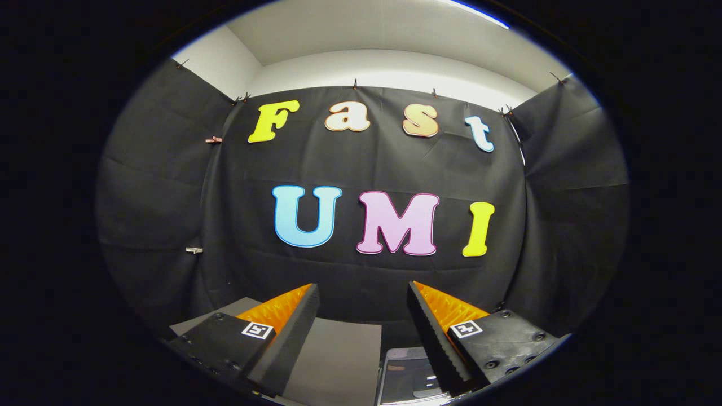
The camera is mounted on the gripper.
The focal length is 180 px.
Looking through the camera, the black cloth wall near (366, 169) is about 31.8 inches away.
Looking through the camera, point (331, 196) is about 31.3 inches away.
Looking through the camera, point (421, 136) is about 32.5 inches away.
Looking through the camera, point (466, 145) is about 32.6 inches away.
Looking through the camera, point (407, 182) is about 31.7 inches away.
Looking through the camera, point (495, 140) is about 32.9 inches away.
